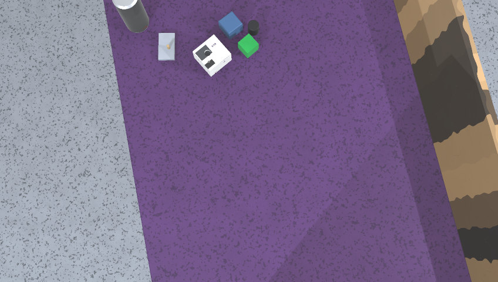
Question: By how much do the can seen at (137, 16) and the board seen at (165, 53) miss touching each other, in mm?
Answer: 30

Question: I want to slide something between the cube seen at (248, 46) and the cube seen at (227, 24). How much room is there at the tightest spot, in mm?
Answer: 25

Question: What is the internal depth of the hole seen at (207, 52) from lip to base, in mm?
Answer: 6

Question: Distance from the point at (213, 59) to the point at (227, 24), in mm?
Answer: 86

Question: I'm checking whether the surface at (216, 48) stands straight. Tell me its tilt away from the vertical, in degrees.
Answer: 90

